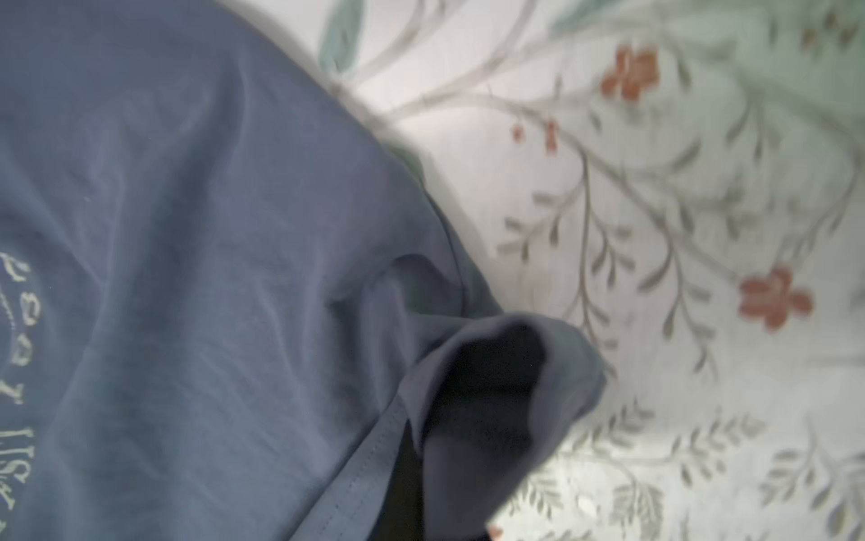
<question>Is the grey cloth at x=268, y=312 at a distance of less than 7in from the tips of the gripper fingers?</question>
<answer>Yes.</answer>
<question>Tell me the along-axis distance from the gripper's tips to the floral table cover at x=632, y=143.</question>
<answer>Approx. 1.4in.</answer>
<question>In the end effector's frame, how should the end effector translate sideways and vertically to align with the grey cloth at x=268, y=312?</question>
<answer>Left: 2.3in; up: 0.9in.</answer>
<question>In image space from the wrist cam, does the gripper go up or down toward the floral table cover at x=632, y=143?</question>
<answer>Up.</answer>
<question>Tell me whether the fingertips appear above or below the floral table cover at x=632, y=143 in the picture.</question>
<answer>Below.</answer>
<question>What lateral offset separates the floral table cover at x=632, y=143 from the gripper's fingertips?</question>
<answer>Right: 2.5in.</answer>
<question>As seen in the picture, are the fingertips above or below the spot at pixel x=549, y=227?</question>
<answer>Below.</answer>
